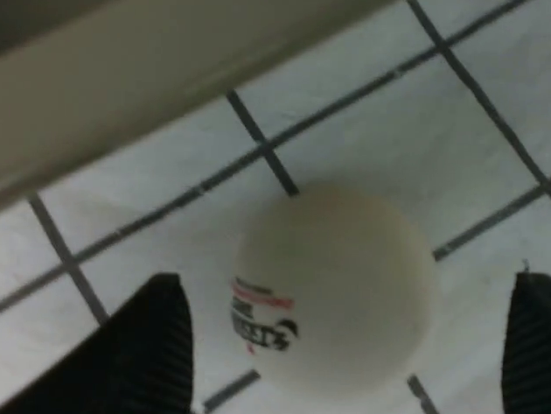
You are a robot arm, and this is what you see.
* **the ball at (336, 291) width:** 1.5 in
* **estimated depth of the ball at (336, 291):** 5.4 in
